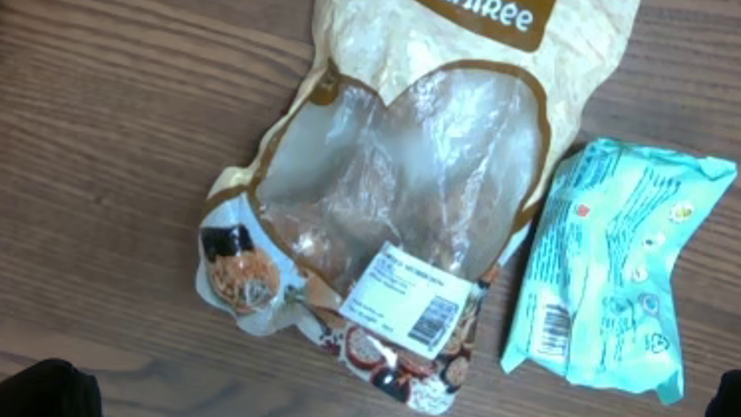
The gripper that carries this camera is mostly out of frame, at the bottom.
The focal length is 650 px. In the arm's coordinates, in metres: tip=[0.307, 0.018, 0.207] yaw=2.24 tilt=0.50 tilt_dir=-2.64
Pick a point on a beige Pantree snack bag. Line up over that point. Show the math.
Beige Pantree snack bag: pixel (362, 229)
Spot straight below the gripper: (354, 264)
Gap right in the image ≈ 0.003 m
Gap up in the image ≈ 0.015 m
Image right, in the arm's axes = (cos(yaw), sin(yaw)) = (cos(2.24), sin(2.24)) = (-0.620, 0.784)
Image up, in the arm's axes = (-sin(yaw), cos(yaw)) = (-0.784, -0.620)
Move = gap right × image right + gap up × image up = 0.003 × (-0.620, 0.784) + 0.015 × (-0.784, -0.620) = (-0.014, -0.007) m
Target = tip + move = (0.307, 0.018) + (-0.014, -0.007) = (0.293, 0.011) m
Distance to move = √((-0.014)² + (-0.007)²) = 0.016 m
Lined up before the move (within 0.02 m)? 0.016 < 0.02, so yes
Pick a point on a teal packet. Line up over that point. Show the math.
Teal packet: pixel (636, 195)
Spot straight below the gripper: (354, 264)
Gap right in the image ≈ 0.124 m
Gap up in the image ≈ 0.032 m
Image right, in the arm's axes = (cos(yaw), sin(yaw)) = (cos(2.24), sin(2.24)) = (-0.620, 0.784)
Image up, in the arm's axes = (-sin(yaw), cos(yaw)) = (-0.784, -0.620)
Move = gap right × image right + gap up × image up = 0.124 × (-0.620, 0.784) + 0.032 × (-0.784, -0.620) = (-0.102, 0.077) m
Target = tip + move = (0.307, 0.018) + (-0.102, 0.077) = (0.205, 0.095) m
Distance to move = √((-0.102)² + 0.077²) = 0.128 m
Lined up before the move (within 0.02 m)? 0.128 ≥ 0.02, so no
